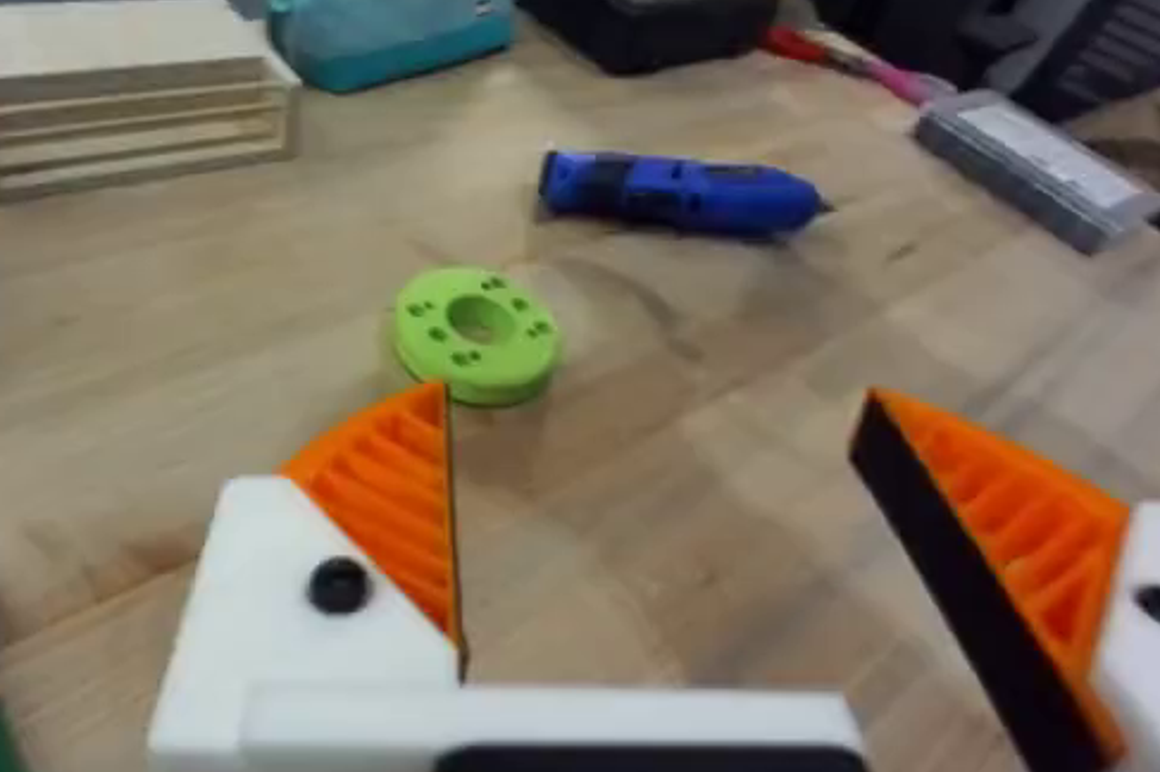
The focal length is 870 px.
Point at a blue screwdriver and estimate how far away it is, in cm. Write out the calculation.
Position in the image: (751, 203)
Endpoints: (681, 229), (687, 160)
Size in the image = √((687 − 681)² + (229 − 160)²) = 69 px
Physical size ≈ 4.5 cm
Depth = focal length × physical size ÷ size in the image = 870 × 4.5 ÷ 69 = 56.7 cm
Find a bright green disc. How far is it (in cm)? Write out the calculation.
Position in the image: (475, 334)
Endpoints: (400, 294), (550, 377)
Size in the image = √((550 − 400)² + (377 − 294)²) = 171 px
Physical size ≈ 8.9 cm
Depth = focal length × physical size ÷ size in the image = 870 × 8.9 ÷ 171 = 45.3 cm
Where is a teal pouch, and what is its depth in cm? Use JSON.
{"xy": [379, 15], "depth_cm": 61.1}
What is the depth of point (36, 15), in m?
0.496
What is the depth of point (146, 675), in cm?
30.9
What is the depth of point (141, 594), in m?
0.329
